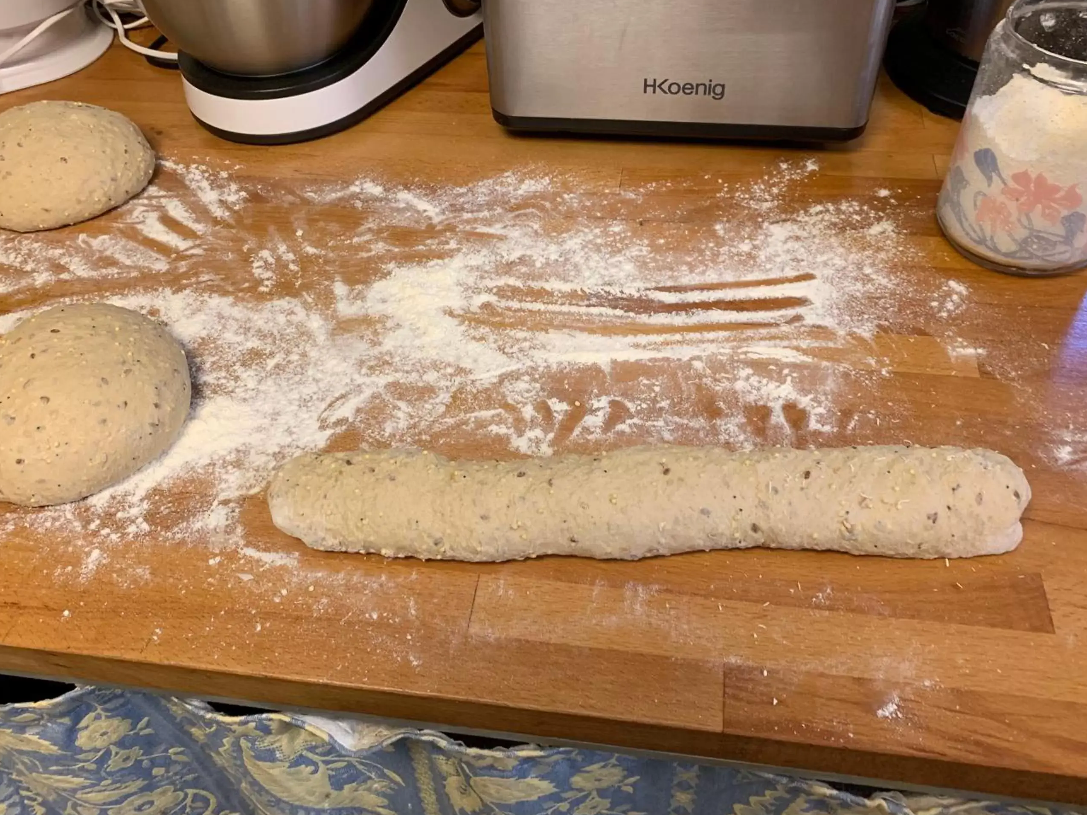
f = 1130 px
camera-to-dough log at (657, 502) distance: 0.549 meters.
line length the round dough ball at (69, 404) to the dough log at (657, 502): 0.310 meters.
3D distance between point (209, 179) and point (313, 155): 0.075 meters.
